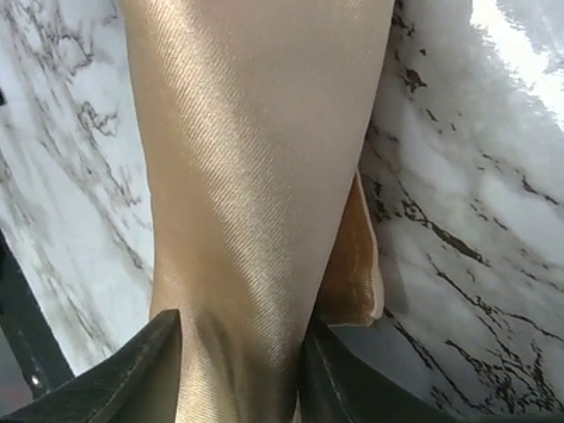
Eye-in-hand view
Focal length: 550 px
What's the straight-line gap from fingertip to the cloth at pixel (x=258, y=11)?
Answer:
8.4 cm.
